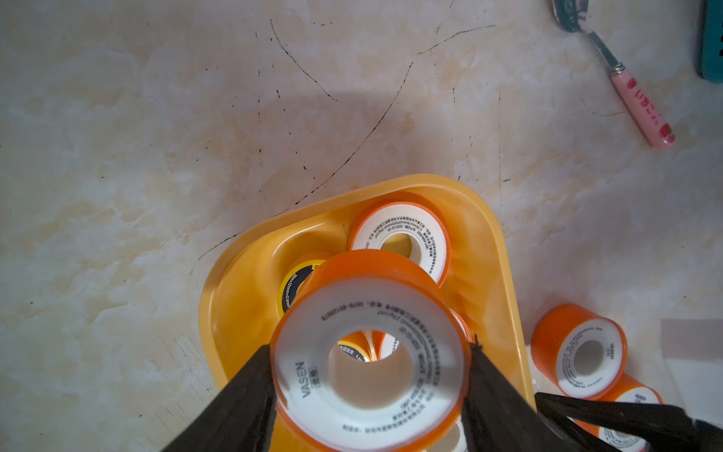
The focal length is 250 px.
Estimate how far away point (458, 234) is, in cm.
16.5
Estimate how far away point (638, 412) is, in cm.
16.5
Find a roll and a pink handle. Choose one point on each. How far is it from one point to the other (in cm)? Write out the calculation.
Roll: at (578, 349), depth ~ 21.3 cm
Pink handle: at (651, 121), depth ~ 20.5 cm
Difference across the image ~ 18.5 cm
Depth difference = 21.3 - 20.5 = 0.8 cm
Total distance = sqrt(difference across the image**2 + depth difference**2) = sqrt(18.5**2 + 0.8**2) = 18.5 cm
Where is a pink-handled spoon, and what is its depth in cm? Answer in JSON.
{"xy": [631, 98], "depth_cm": 20.3}
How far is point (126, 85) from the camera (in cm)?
15.7
